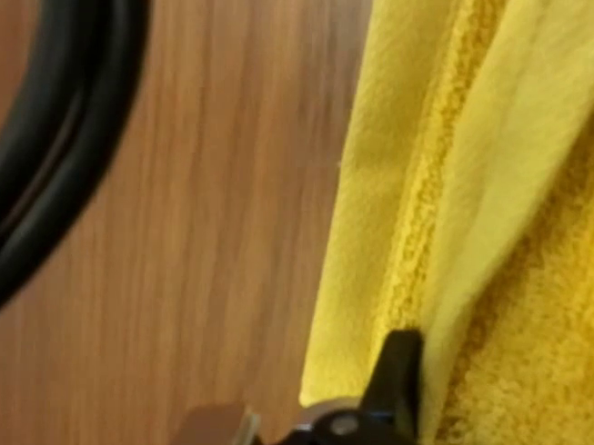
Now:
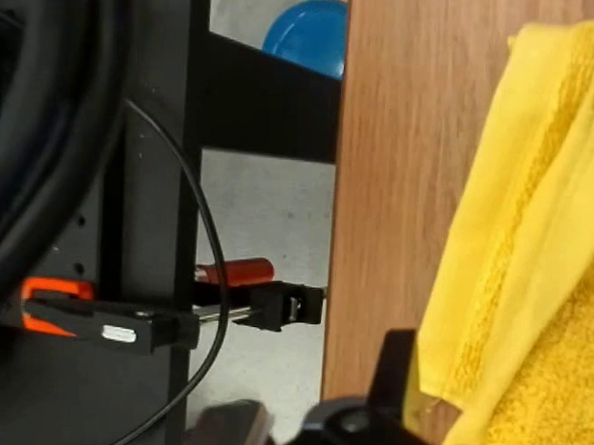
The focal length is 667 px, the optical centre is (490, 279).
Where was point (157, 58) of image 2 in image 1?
out of view
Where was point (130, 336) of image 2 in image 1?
out of view
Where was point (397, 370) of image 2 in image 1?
on the gripper
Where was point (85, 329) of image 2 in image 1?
out of view
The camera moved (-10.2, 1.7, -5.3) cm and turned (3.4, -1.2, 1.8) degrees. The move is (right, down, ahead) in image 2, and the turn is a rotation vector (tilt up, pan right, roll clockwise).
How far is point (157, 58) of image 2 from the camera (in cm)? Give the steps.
Match in image 1: out of view, so can't triangulate
Depth by eye ≈ 32.5 cm
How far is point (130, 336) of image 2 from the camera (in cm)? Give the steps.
Match in image 1: out of view, so can't triangulate
Depth by eye ≈ 29.8 cm
